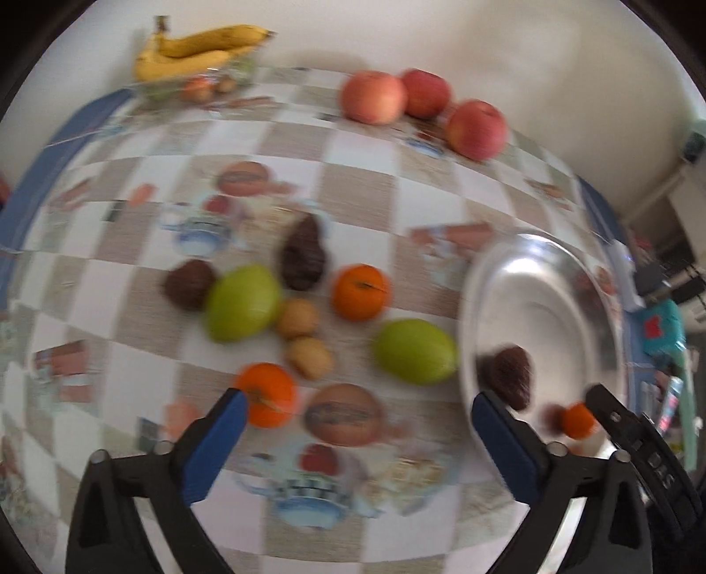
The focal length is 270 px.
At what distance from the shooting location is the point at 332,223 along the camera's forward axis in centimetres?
20.5

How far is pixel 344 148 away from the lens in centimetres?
23.1

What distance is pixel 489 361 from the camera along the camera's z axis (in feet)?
0.598

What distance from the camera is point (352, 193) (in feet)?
0.708

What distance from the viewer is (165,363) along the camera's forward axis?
147mm

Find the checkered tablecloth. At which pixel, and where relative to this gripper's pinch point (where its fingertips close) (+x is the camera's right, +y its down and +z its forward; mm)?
[362, 186], offset (5, -143, 89)

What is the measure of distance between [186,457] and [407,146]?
1.027 ft

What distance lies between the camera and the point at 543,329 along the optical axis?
0.217 m

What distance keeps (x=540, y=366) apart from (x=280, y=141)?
0.328 meters

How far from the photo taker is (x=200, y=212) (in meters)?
0.187

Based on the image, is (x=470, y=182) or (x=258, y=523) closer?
(x=258, y=523)

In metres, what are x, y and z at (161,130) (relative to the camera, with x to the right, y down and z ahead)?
(-0.235, -0.215, 0.206)

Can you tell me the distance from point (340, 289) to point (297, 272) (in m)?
0.028

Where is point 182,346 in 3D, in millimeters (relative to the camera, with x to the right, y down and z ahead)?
(-117, 24, 154)

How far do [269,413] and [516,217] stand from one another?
0.958 feet

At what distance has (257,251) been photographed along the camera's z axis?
7.37 inches

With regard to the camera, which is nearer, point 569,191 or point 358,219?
point 358,219

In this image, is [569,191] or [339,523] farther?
[569,191]
